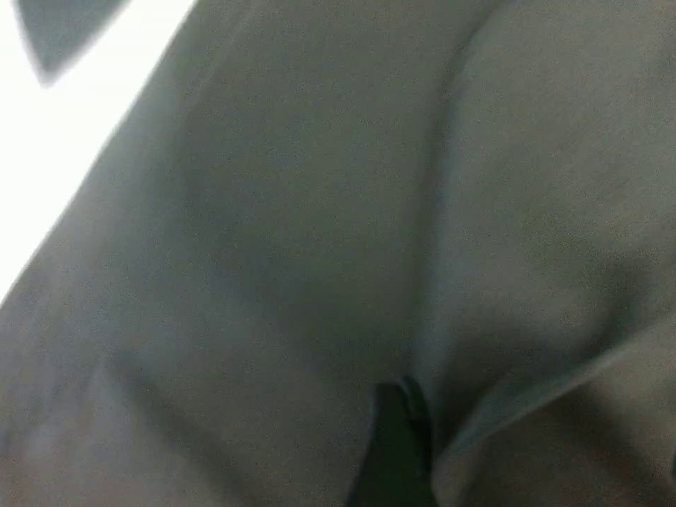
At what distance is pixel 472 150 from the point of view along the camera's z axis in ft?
0.71

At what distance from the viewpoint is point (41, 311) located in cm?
27.2

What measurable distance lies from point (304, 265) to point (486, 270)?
0.214 ft

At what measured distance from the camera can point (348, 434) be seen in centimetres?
21.6

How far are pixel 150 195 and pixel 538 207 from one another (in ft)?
0.50

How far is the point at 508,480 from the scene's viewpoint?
0.19 meters

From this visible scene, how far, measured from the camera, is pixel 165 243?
0.838 feet

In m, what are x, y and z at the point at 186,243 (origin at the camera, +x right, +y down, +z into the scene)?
(-0.060, -0.004, 0.252)

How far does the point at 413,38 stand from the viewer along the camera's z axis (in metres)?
0.23

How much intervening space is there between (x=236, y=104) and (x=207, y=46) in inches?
1.22

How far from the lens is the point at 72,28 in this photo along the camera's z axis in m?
0.29

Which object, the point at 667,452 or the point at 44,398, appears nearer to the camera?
the point at 667,452

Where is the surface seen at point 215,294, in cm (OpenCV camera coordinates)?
(-4.7, 1.6, 24.4)

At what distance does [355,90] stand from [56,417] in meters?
0.18

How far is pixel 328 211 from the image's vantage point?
0.767 ft

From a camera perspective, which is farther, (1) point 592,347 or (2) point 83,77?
(2) point 83,77

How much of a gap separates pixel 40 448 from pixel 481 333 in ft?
0.61

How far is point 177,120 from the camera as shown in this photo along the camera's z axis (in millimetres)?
263

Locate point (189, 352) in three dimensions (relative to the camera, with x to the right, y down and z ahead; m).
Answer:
(-0.057, 0.038, 0.244)

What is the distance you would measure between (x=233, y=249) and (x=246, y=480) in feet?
0.28
